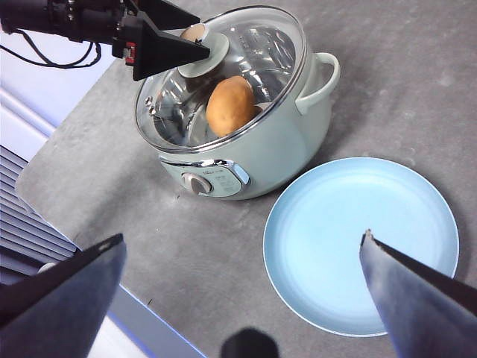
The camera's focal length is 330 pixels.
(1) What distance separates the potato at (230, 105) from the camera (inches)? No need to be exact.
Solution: about 17 inches
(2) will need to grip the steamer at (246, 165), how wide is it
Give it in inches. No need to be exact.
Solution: about 9 inches
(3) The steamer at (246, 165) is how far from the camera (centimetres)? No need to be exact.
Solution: about 39 centimetres
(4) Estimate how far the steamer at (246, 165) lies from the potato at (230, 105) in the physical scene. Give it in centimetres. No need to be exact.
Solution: about 9 centimetres
